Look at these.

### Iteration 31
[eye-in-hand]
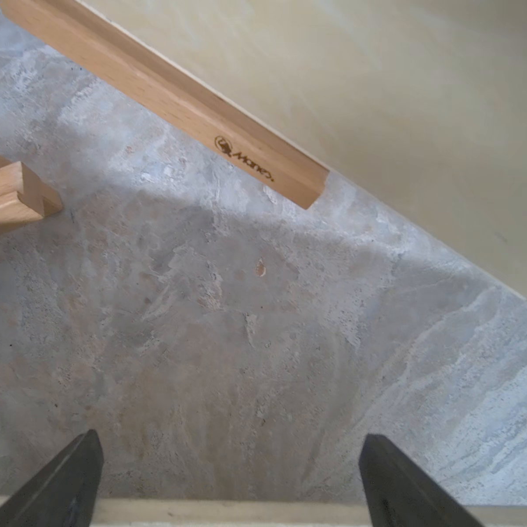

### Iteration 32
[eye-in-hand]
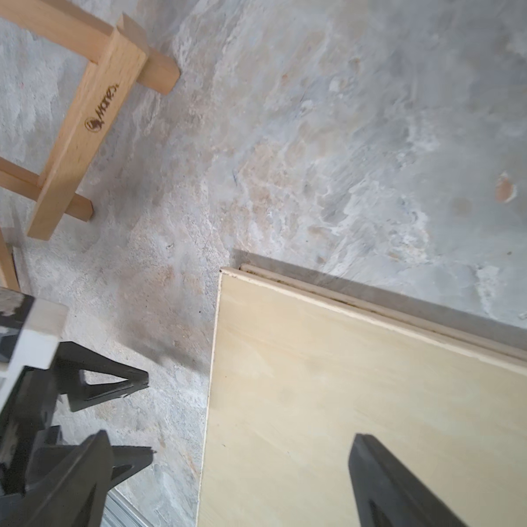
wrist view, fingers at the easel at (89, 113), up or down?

up

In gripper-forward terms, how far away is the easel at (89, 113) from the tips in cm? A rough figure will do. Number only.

16

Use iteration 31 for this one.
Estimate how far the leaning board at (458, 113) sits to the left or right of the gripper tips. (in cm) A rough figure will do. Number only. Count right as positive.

8

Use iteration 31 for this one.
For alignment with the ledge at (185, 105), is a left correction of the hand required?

Yep

